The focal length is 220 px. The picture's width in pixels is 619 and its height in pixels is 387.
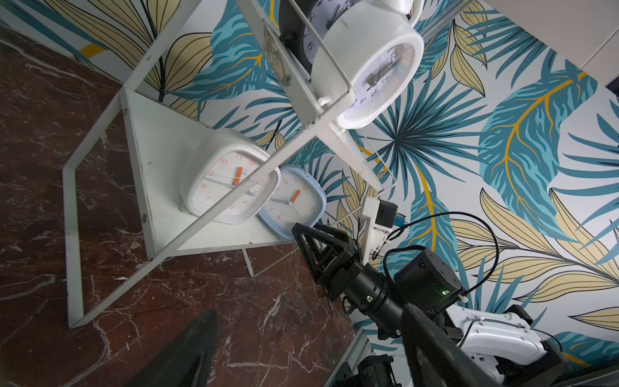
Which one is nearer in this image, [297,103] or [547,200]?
[297,103]

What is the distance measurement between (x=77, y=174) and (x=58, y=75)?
0.196m

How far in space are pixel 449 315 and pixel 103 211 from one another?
0.554 metres

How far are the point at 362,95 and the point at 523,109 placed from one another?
2.501 ft

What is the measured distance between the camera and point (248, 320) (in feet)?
1.367

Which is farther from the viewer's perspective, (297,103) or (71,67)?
(71,67)

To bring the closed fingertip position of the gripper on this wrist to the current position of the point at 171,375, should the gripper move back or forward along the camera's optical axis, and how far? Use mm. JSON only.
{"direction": "back", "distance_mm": 32}

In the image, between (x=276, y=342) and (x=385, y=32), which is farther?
(x=276, y=342)

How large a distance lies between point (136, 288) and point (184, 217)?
16.7 cm

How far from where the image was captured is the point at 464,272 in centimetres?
67.0

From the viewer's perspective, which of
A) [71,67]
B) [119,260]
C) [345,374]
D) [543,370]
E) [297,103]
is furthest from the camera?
[345,374]

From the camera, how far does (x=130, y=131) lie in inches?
9.12

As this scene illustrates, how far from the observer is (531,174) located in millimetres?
625

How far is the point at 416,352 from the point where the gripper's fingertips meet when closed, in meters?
0.043

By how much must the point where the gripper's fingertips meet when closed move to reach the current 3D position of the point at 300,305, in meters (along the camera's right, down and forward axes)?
(-0.023, 0.228, 0.476)

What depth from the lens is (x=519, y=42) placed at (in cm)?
68.3

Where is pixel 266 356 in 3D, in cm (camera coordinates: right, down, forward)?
(-8.1, 28.9, 40.8)

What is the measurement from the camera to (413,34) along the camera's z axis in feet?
0.513

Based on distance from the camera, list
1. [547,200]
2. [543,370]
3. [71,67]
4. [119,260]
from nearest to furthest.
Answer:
[119,260] → [543,370] → [71,67] → [547,200]

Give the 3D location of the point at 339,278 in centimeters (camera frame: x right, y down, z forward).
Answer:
(4.0, 10.5, 28.3)

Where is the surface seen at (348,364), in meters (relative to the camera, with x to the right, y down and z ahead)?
(0.107, 0.438, 0.589)

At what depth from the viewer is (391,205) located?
297 millimetres

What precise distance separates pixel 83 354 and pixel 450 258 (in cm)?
83.3

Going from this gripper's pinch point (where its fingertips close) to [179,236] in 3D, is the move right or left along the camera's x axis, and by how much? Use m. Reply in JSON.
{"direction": "left", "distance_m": 0.105}

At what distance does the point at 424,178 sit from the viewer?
754mm

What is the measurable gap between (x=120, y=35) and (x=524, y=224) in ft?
3.574

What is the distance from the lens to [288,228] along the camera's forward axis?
336mm
